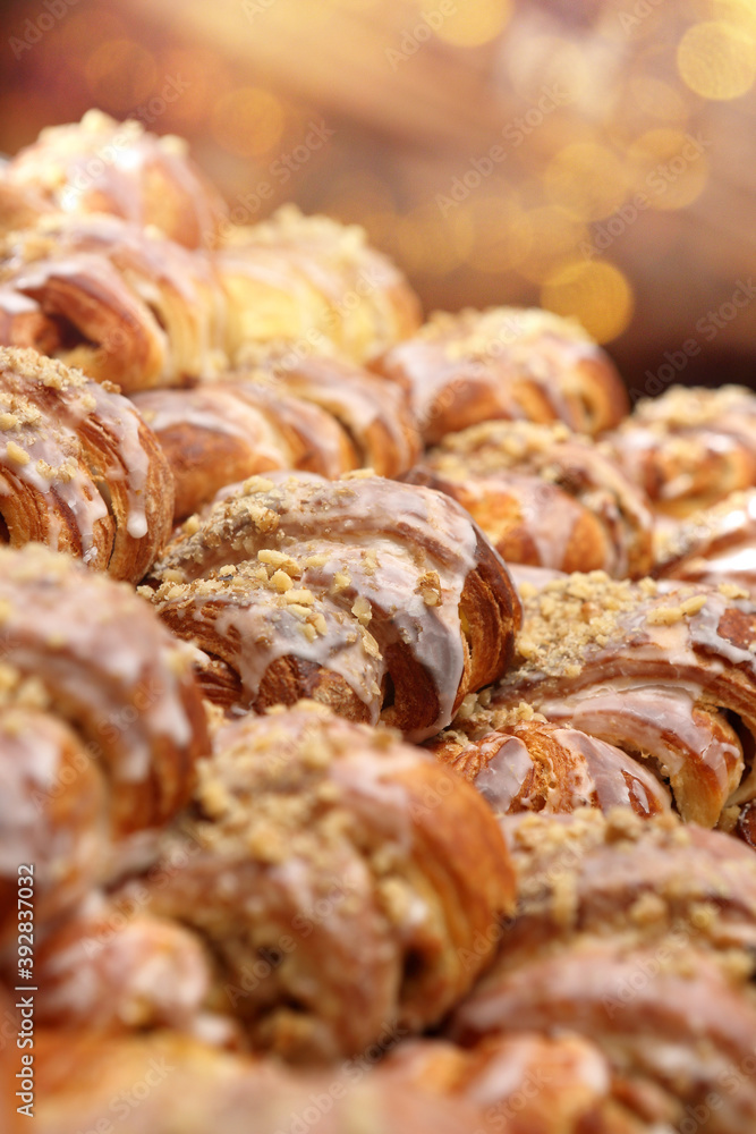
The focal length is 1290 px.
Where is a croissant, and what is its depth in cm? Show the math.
Position in the image: (336, 882)
Opposite edges: (223, 726), (434, 1022)
Size in the image = sqrt((434 - 223)^2 + (1022 - 726)^2) = 364 px
Real size ≈ 9.5 cm
Depth = focal length * real size / size in the image = 1290 * 9.5 / 364 = 33.7 cm
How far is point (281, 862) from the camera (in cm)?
33.2
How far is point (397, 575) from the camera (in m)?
0.405
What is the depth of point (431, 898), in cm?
33.8
